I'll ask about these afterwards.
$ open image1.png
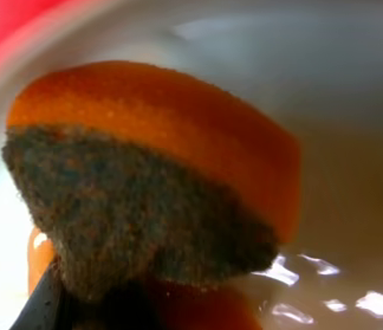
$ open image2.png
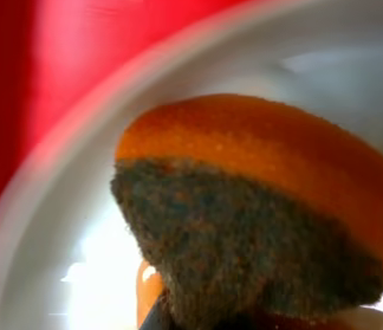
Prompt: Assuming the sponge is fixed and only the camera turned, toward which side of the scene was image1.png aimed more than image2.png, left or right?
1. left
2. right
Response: 2

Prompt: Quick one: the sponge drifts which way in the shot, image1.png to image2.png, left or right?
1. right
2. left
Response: 1

